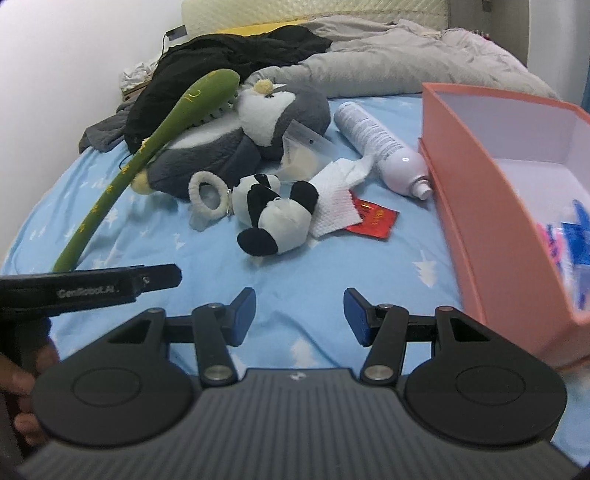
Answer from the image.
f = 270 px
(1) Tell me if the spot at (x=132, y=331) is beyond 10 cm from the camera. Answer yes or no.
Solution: no
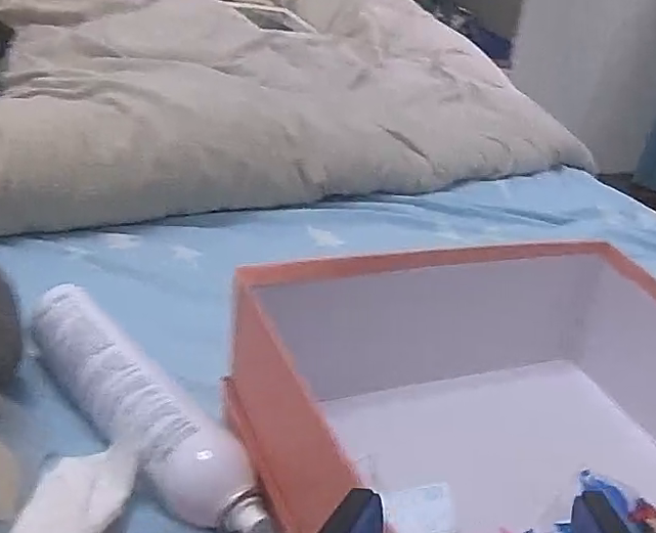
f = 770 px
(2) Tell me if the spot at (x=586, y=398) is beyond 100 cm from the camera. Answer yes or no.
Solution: no
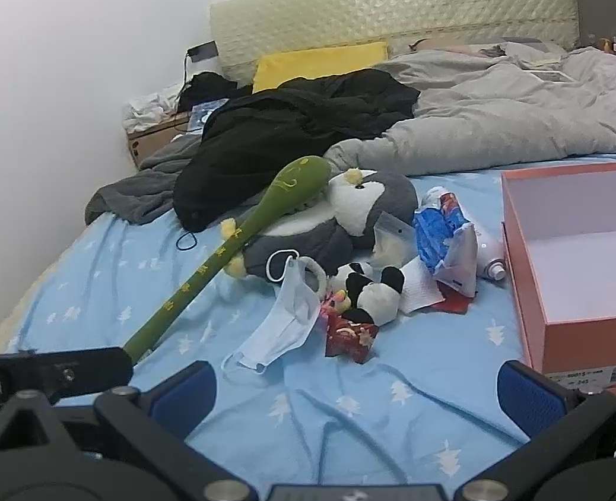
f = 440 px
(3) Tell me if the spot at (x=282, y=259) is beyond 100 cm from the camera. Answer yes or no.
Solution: no
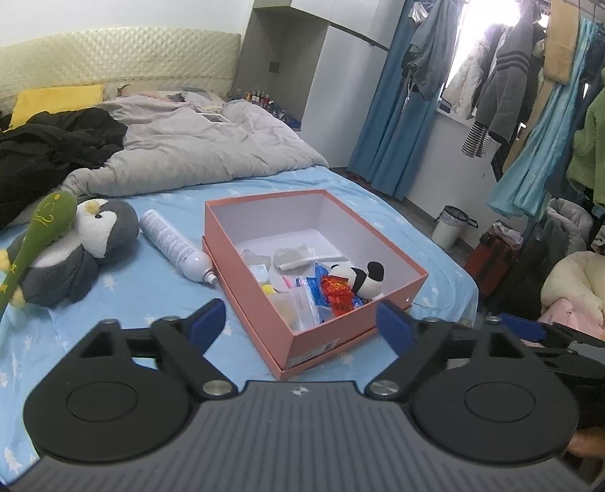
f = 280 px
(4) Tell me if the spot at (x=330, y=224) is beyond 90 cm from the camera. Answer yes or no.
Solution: no
